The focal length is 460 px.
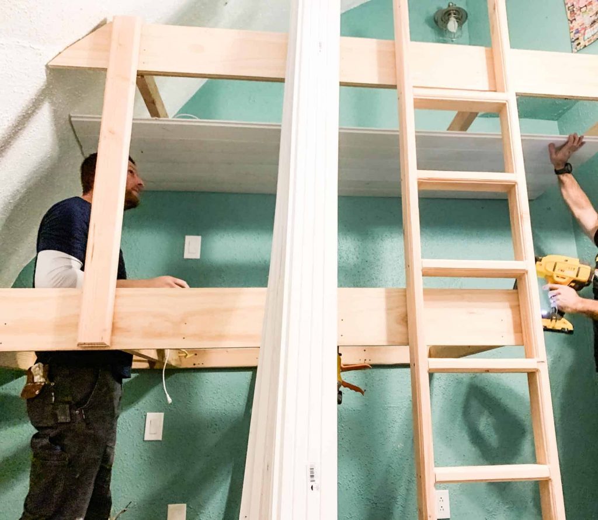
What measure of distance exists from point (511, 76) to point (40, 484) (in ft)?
6.07

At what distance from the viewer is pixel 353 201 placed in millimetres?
2584

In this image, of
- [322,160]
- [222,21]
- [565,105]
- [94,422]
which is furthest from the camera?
[565,105]

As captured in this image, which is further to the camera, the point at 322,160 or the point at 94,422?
the point at 94,422

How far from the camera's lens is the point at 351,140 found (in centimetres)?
199

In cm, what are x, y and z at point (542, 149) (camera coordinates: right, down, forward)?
(108, -49, 205)

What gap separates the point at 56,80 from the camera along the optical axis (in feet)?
4.98

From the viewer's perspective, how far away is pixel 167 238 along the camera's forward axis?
2438 millimetres

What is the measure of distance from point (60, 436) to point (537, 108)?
2763 millimetres

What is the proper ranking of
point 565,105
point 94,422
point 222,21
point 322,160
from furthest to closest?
point 565,105, point 222,21, point 94,422, point 322,160

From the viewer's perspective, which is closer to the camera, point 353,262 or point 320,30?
point 320,30

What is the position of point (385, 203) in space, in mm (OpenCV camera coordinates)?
(485, -314, 2592)

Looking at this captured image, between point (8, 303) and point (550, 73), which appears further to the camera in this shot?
point (550, 73)

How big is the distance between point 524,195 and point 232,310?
910 millimetres

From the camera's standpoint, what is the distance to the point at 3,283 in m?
2.11

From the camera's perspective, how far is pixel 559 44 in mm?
2477

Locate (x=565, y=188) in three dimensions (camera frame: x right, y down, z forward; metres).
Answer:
(1.19, -0.32, 2.08)

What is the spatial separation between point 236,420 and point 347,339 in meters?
1.27

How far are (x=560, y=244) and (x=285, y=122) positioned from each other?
2.00 metres

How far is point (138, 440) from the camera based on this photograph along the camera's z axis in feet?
7.21

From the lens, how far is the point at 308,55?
4.13 feet

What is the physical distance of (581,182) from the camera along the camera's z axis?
2408 mm

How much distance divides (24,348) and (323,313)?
0.78 meters
